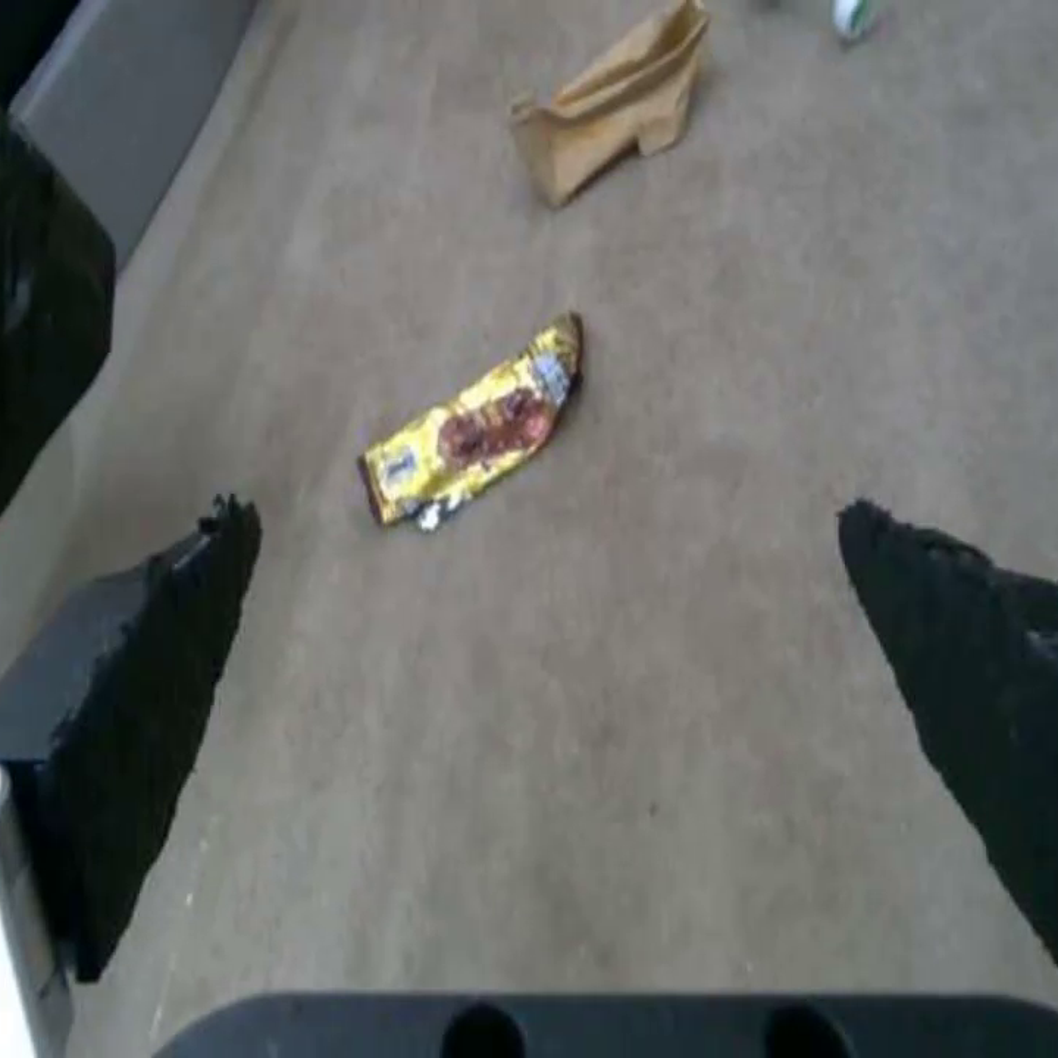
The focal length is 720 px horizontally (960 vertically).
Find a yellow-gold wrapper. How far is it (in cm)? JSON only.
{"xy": [472, 425], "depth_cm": 58.3}
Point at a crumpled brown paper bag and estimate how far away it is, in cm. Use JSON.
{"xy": [617, 103], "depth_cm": 65.0}
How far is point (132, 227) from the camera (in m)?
1.006
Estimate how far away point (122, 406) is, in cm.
84.8
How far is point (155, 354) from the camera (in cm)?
86.6
